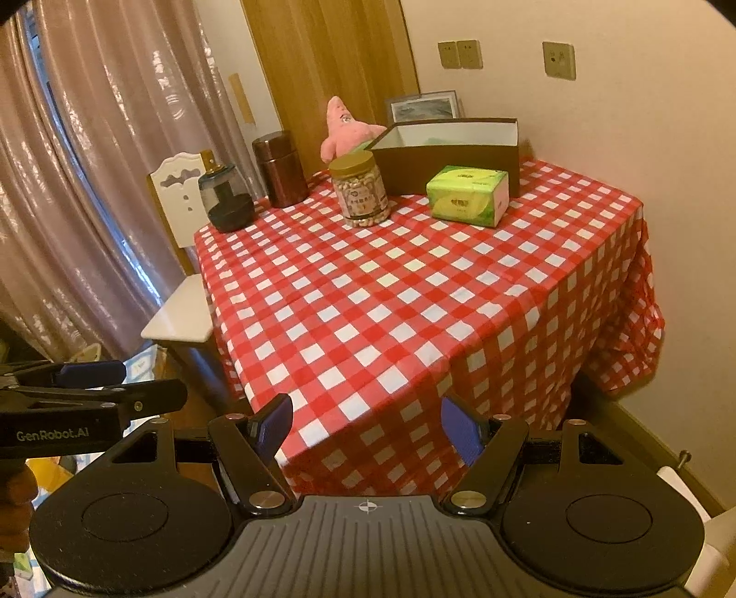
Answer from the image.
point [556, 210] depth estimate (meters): 0.58
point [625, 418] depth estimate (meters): 0.89
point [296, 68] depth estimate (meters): 0.78
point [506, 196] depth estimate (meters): 0.60
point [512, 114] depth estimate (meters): 0.76
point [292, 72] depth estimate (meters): 0.79
